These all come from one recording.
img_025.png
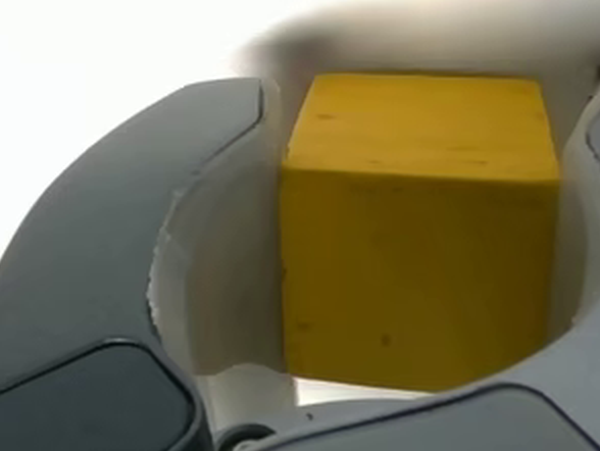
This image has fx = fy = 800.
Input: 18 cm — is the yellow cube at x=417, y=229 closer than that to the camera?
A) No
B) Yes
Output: B
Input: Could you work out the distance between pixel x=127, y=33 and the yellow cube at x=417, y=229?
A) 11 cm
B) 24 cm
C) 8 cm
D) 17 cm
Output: C
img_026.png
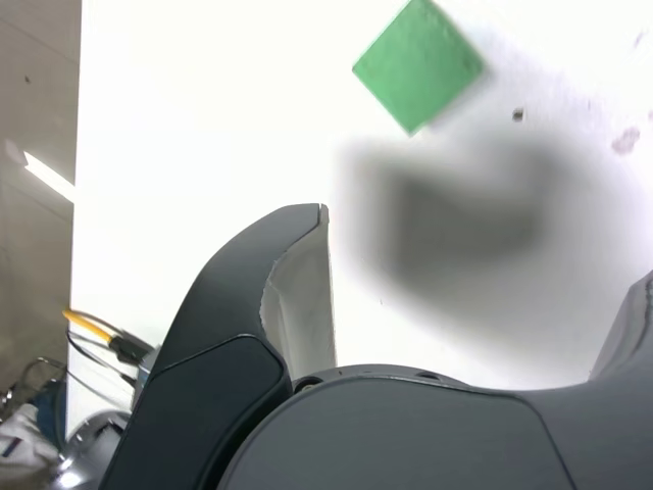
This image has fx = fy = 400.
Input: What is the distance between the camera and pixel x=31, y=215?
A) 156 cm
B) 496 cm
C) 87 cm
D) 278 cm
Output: A
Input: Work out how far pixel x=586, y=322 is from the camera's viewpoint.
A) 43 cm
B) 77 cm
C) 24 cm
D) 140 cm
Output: C
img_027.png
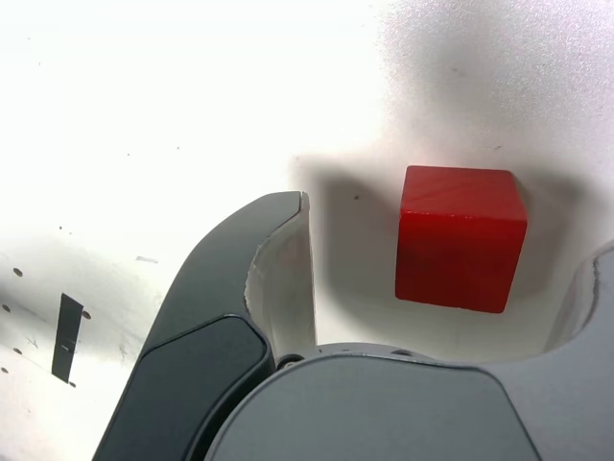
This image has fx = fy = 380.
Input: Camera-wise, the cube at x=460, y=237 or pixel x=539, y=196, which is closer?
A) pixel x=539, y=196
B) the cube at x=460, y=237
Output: B
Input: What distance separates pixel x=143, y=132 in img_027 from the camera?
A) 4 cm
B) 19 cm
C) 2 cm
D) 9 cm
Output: B
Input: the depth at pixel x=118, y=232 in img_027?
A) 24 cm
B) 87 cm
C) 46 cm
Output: A
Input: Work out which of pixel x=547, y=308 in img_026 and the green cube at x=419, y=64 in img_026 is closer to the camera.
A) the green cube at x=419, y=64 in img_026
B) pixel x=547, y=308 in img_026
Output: A
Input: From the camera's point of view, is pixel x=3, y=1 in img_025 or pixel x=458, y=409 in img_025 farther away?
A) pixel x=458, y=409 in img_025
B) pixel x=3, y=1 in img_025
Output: B
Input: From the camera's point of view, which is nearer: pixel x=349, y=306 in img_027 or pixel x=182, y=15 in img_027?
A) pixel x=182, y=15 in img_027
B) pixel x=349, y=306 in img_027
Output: A
